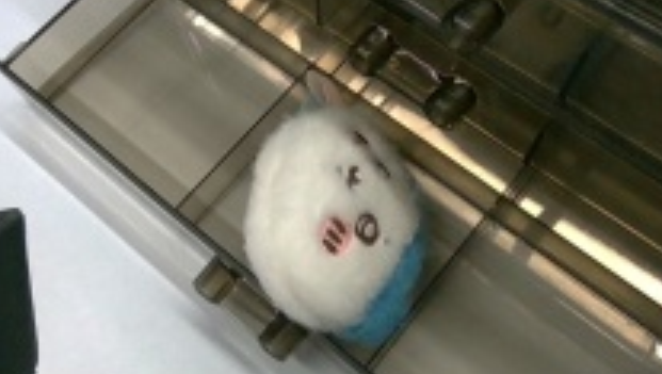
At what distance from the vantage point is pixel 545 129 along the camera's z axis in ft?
0.551

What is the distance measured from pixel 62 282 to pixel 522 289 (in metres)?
0.141

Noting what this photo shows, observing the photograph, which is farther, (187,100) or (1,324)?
(187,100)

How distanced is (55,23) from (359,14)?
0.103 m

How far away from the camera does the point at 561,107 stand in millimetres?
156

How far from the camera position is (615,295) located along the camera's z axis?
0.206 m

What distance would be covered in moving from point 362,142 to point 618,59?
0.068m

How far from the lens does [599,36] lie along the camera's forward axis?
13.2cm

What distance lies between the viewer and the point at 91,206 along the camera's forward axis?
0.738 feet

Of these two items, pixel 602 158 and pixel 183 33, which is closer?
pixel 602 158

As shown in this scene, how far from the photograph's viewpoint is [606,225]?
0.207 m

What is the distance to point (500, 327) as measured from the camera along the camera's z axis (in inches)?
8.01

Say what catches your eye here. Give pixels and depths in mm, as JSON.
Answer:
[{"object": "plush", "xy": [334, 225], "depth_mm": 168}]

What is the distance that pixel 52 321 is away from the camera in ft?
0.688

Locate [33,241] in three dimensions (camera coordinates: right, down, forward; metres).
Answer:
(-0.096, 0.018, 0.220)

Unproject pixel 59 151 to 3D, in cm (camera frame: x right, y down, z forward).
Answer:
(-9.3, -1.2, 23.3)

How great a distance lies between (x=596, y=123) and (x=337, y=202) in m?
0.061

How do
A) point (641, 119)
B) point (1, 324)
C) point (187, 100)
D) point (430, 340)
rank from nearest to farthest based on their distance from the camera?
point (1, 324) → point (641, 119) → point (430, 340) → point (187, 100)
